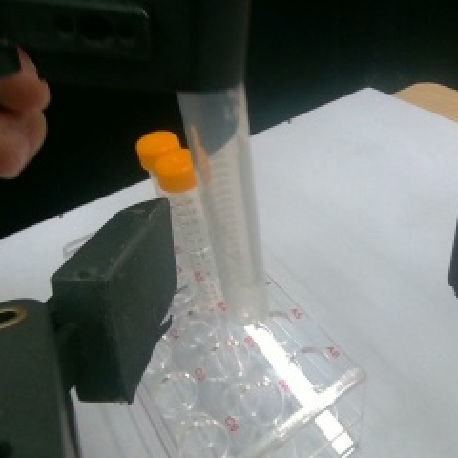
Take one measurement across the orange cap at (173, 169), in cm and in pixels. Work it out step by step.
Actual size ≈ 1.7 cm
Endpoints: (169, 153), (179, 190)
Size in the image = √((179 − 169)² + (190 − 153)²) = 38 px
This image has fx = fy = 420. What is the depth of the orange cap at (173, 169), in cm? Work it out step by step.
Depth = focal length × actual size ÷ size in the image = 420 × 1.7 ÷ 38 = 18.8 cm
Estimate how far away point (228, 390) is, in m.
0.160
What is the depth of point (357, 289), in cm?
28.1
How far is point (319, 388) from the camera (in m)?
0.157
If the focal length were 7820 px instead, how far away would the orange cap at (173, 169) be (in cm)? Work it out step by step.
Depth = focal length × actual size ÷ size in the image = 7820 × 1.7 ÷ 38 = 349.8 cm
